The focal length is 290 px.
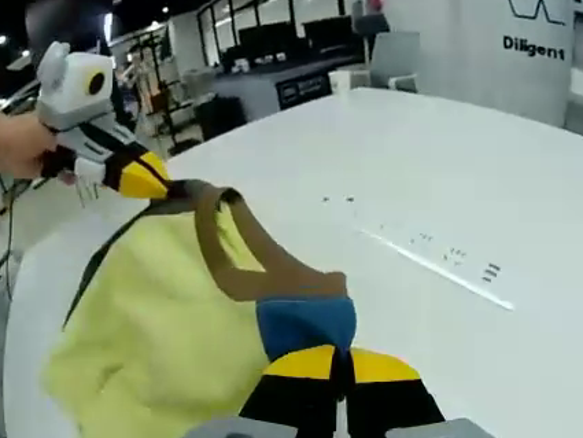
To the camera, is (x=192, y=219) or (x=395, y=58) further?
(x=395, y=58)

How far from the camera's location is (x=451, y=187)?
1.163 ft

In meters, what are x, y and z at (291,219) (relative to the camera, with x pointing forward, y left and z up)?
(0.368, 0.000, 0.000)

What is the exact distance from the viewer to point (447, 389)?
0.158 m

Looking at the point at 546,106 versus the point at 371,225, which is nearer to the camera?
the point at 371,225

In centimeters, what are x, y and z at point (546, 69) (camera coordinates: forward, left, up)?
(129.4, -181.6, 112.6)

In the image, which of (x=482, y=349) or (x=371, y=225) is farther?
(x=371, y=225)

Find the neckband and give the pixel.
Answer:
(210, 236)

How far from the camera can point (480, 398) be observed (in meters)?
0.142

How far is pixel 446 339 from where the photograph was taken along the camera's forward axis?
0.191 metres

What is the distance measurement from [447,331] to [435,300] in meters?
0.035

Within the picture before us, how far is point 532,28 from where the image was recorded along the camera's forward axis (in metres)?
1.212

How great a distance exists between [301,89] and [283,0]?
9.494 ft

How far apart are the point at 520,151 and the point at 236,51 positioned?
8.875 feet

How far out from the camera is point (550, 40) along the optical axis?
1.146m

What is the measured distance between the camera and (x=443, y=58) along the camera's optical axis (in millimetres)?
1786

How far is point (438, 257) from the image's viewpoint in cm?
26.3

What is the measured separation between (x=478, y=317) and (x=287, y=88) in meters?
2.200
